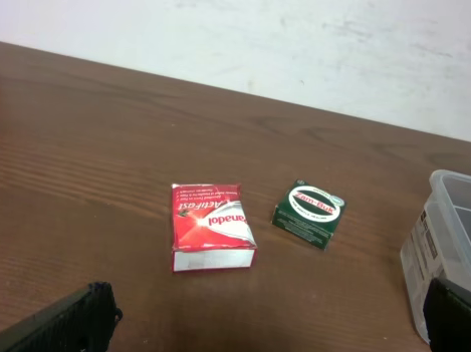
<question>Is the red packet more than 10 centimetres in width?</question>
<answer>No</answer>
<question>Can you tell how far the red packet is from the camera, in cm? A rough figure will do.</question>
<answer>27 centimetres</answer>
